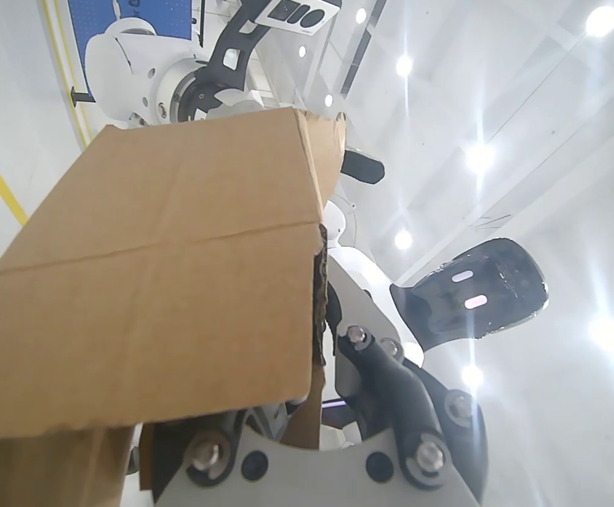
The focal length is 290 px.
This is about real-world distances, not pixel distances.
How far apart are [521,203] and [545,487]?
3.695 metres

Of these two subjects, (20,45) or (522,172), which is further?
(522,172)

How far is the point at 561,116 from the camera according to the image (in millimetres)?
3259

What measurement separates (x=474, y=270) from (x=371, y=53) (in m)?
5.706

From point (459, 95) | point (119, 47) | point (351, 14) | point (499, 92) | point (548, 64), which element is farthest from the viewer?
point (351, 14)

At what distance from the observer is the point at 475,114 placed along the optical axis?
4.036 meters

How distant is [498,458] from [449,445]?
544.7cm

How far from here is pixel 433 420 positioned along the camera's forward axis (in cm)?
6.4

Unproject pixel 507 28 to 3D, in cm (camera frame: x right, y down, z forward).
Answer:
(254.1, -287.1, 345.9)

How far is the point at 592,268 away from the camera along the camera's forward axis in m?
3.027

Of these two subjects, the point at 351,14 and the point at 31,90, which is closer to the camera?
the point at 31,90

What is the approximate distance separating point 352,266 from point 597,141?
4.274 meters

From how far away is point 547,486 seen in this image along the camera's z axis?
3.226 meters

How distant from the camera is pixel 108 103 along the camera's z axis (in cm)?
26.6

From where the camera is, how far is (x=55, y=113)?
2.308 m

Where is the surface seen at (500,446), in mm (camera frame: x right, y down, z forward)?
(2743, 2733, 3818)

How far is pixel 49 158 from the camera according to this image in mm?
2166

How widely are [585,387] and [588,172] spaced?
2488 millimetres

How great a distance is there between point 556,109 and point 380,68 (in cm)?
277.6

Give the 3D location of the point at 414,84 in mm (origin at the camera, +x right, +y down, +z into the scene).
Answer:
(1692, -2670, 4527)

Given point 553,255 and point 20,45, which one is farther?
point 553,255

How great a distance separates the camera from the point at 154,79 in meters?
0.234

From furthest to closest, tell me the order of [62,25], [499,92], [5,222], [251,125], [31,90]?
[499,92] → [62,25] → [31,90] → [5,222] → [251,125]
